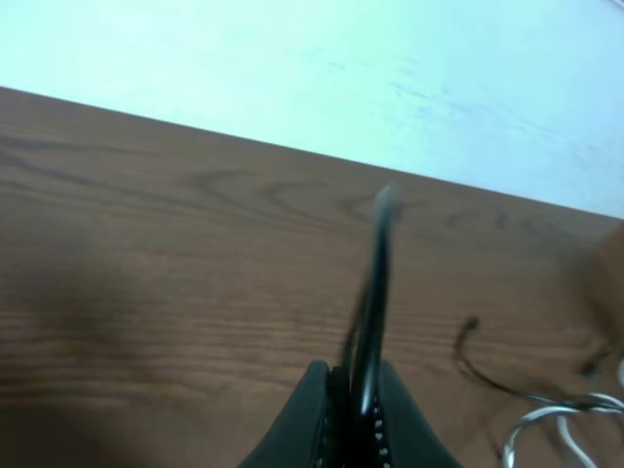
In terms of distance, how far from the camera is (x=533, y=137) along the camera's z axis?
2.388 feet

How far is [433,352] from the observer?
492mm

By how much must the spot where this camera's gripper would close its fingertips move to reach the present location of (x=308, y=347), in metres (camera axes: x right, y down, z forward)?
(-0.011, 0.082, 0.337)

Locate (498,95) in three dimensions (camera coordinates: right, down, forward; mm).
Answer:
(294, -219, 640)

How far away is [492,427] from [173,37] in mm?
567

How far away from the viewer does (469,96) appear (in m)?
0.631

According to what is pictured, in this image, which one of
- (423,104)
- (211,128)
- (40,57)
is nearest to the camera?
(40,57)

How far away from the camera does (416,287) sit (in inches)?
21.72

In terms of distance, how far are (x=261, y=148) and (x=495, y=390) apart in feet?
1.448

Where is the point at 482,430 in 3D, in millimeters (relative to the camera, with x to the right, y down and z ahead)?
(189, 218, 449)

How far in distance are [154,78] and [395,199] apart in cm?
37.3

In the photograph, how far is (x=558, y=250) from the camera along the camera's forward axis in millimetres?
779

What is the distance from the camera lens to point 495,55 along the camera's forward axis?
585mm

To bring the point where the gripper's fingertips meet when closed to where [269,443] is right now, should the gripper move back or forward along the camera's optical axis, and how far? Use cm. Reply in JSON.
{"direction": "back", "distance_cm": 3.4}

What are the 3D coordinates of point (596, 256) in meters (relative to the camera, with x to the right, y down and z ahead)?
(0.598, 0.048, 0.833)

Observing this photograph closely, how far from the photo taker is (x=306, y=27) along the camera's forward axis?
0.508 meters

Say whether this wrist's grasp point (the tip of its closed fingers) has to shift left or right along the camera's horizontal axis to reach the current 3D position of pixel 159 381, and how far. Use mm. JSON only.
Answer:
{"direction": "left", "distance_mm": 132}

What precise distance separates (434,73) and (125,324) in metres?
0.500

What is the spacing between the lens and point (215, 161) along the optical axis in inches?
21.67

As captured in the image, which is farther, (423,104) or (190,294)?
(423,104)

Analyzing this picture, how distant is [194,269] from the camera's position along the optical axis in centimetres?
43.8

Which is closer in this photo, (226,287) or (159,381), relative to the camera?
(159,381)

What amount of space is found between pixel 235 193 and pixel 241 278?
0.412ft

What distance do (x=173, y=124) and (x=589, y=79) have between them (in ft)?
2.135

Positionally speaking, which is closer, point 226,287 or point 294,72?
point 226,287

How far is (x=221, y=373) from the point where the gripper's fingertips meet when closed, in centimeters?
31.3

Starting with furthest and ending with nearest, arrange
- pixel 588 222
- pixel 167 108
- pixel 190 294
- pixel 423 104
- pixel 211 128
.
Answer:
pixel 588 222, pixel 423 104, pixel 211 128, pixel 167 108, pixel 190 294
